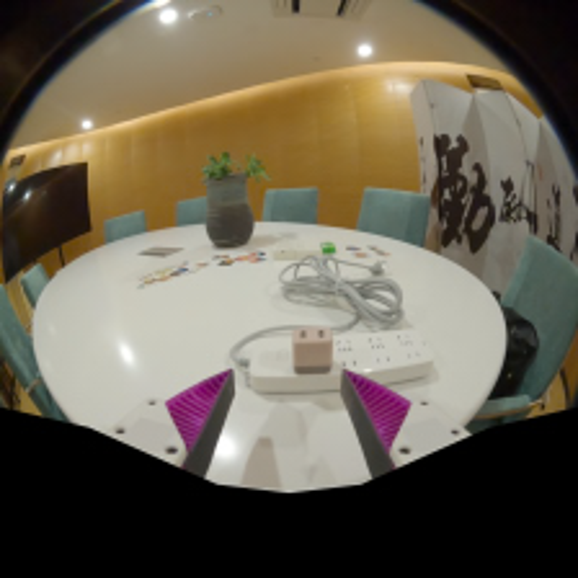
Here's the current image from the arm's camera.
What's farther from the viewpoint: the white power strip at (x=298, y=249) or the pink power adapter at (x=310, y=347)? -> The white power strip
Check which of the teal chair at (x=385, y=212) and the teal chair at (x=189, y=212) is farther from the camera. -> The teal chair at (x=189, y=212)
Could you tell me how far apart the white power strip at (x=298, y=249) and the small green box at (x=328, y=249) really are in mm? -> 105 millimeters
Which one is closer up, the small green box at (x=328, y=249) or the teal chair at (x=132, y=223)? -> The small green box
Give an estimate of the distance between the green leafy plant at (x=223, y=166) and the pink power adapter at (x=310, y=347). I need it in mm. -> 761 millimeters
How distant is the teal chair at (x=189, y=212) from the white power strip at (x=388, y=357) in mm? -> 2088 millimeters
